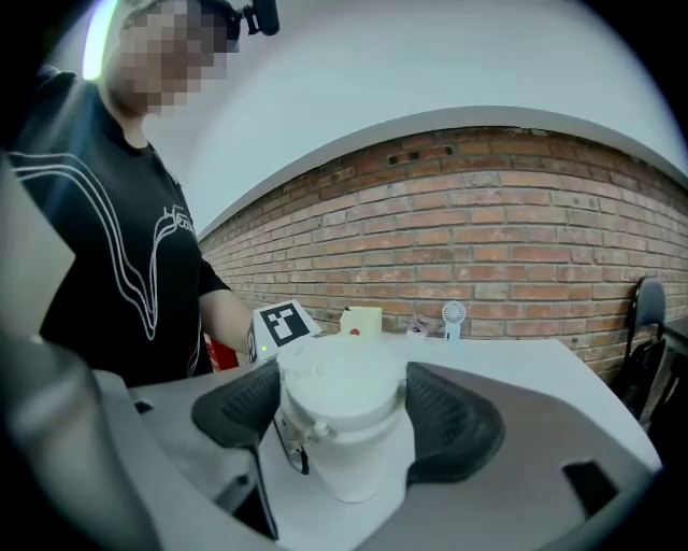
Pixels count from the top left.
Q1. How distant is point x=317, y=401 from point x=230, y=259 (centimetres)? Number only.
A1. 141.5

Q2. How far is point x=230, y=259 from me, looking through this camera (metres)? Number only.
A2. 1.140

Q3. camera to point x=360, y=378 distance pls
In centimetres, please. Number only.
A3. 7.8

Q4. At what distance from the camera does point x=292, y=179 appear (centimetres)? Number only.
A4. 70.9

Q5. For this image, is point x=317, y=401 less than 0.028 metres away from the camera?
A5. Nope.

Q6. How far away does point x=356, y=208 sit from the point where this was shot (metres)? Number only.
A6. 0.574

